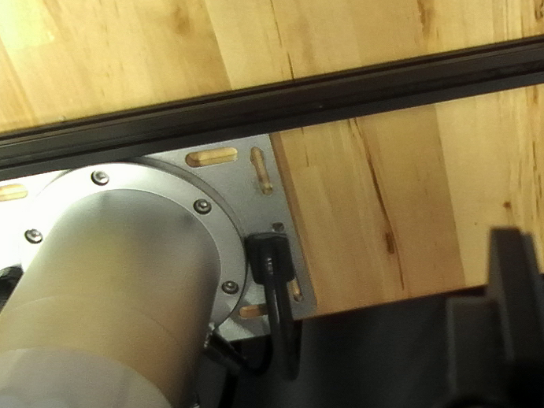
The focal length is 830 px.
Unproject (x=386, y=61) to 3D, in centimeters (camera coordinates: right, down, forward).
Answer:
(6.2, -7.6, 45.0)

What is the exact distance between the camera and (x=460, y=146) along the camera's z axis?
0.46 metres

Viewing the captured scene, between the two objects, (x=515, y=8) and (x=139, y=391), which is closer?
(x=139, y=391)

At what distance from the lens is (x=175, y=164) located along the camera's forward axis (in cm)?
48.4

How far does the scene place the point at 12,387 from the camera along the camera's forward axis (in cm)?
34.1

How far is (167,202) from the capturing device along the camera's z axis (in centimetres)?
47.1

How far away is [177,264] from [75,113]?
0.11m

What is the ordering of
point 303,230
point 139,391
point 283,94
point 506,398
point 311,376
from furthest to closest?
point 311,376 > point 303,230 > point 283,94 > point 139,391 > point 506,398

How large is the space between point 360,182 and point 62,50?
16.9cm

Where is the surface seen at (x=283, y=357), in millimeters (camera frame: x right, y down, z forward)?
(8, 95, 518)

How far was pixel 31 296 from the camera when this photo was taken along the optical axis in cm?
39.7

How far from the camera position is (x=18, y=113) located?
0.48m

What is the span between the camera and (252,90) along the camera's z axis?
18.28 inches

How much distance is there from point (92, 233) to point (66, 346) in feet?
0.30

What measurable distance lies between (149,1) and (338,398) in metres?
0.39

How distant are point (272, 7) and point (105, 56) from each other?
91 millimetres

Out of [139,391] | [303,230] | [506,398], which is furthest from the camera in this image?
[303,230]

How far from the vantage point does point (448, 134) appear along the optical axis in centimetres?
46.2

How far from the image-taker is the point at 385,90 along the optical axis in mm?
449

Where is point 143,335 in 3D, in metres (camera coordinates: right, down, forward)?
(-0.054, 0.057, 0.373)

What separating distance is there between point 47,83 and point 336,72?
0.15 metres

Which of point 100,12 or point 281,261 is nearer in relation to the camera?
point 100,12

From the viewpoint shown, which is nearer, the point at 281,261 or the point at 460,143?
the point at 460,143
